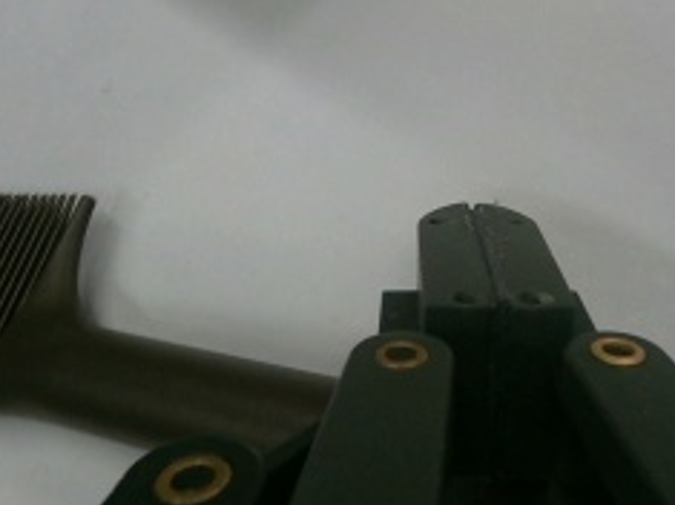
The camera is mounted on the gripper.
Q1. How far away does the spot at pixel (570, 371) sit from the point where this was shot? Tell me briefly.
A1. The depth is 2.7 in.

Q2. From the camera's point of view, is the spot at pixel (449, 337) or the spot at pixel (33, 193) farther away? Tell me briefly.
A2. The more distant is the spot at pixel (33, 193).

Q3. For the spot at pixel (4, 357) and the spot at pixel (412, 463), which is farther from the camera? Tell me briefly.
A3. The spot at pixel (4, 357) is more distant.

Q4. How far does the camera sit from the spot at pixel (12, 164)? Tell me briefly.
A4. 6.3 in from the camera.

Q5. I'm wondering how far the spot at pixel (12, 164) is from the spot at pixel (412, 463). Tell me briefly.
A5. Close to 5.5 in.

